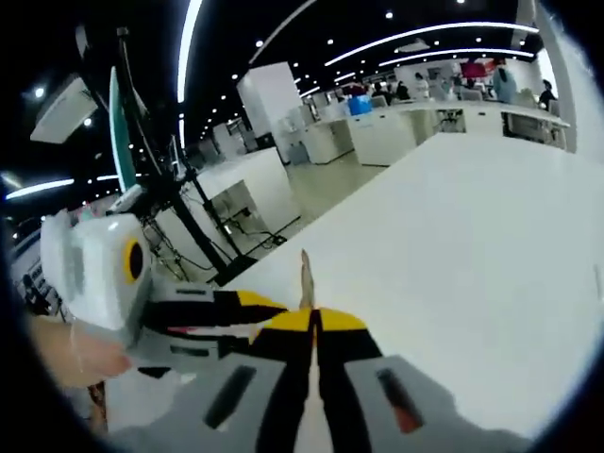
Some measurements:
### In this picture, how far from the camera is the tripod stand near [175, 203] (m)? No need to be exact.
roughly 0.4 metres

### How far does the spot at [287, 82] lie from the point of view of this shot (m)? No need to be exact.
roughly 3.5 metres

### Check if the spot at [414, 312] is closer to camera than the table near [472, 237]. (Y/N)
Y

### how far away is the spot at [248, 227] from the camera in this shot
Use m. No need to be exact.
roughly 2.0 metres

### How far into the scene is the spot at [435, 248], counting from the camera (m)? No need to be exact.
roughly 0.2 metres

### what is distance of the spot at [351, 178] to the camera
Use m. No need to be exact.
roughly 2.4 metres

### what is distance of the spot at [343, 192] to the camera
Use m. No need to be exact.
roughly 2.1 metres

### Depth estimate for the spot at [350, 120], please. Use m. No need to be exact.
roughly 2.3 metres

